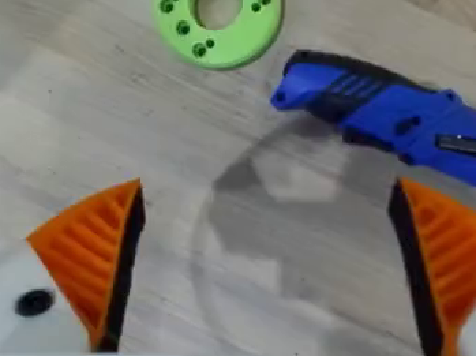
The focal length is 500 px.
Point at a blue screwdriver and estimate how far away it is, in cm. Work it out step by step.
Location: (411, 120)
Edges: (430, 167), (455, 95)
Size in pixels = sqrt((455 - 430)^2 + (167 - 95)^2) = 76 px
Real size ≈ 4.9 cm
Distance from the camera = focal length * real size / size in pixels = 500 * 4.9 / 76 = 32.2 cm
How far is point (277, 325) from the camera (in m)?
0.379
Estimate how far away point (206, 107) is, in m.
0.369
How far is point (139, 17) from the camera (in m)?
0.368
